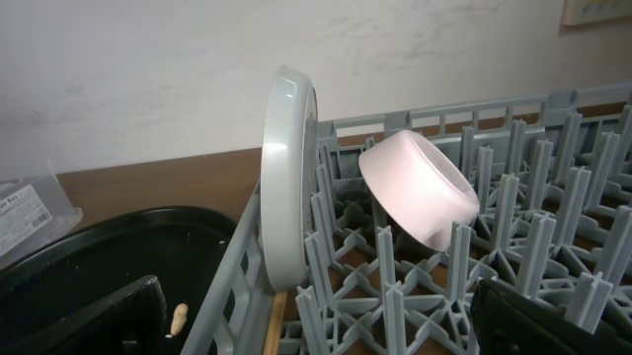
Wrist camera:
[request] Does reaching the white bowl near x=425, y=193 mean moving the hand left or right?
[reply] right
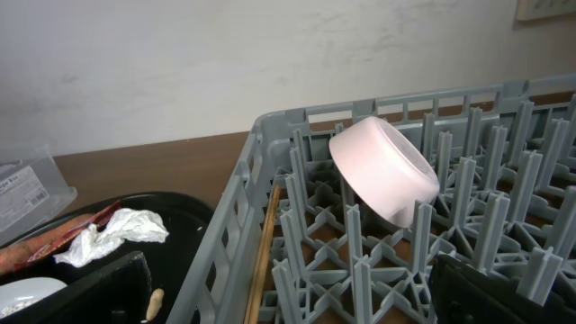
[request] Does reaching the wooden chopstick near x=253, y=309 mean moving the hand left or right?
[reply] left
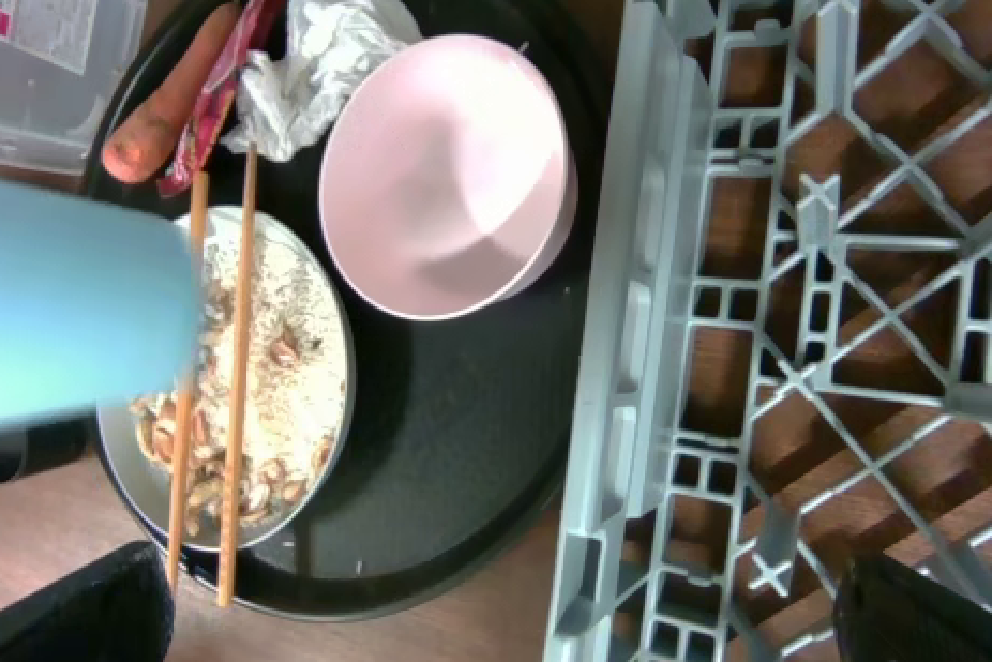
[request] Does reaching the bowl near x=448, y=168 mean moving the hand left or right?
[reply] left
